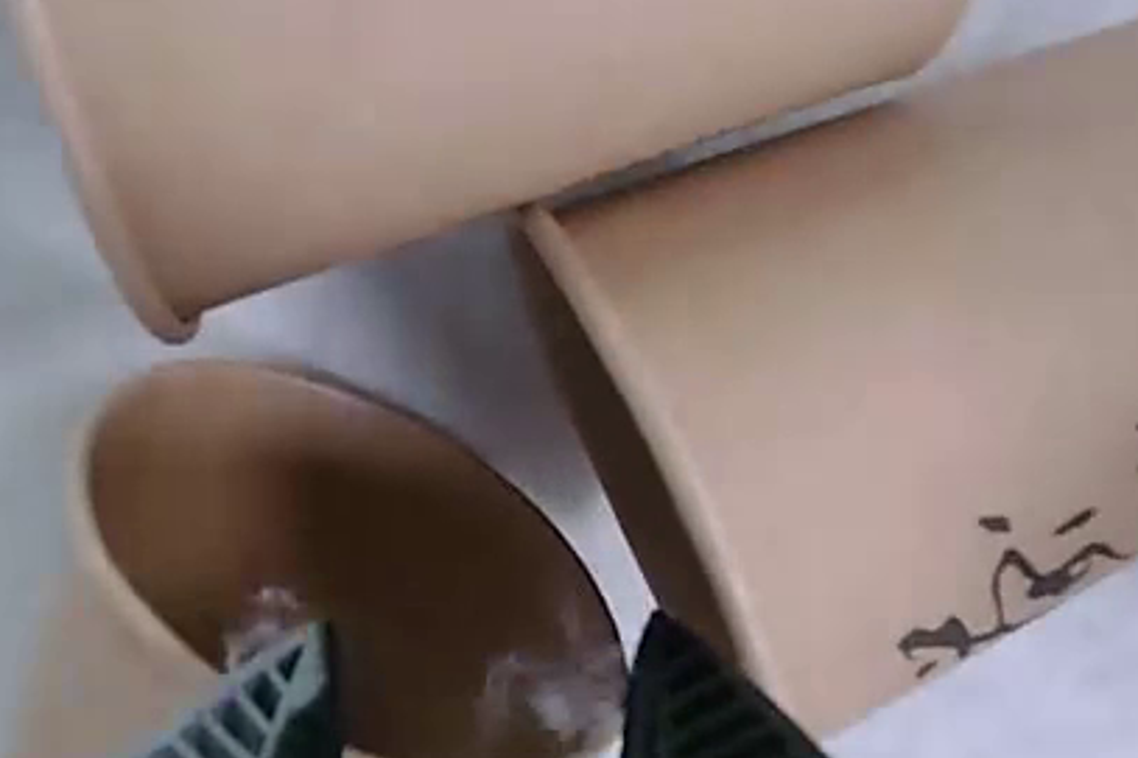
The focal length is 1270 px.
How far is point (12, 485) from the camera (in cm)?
18.8
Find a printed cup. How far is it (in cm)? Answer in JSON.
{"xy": [921, 412], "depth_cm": 12.2}
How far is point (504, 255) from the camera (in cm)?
17.3
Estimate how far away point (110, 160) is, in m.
0.11
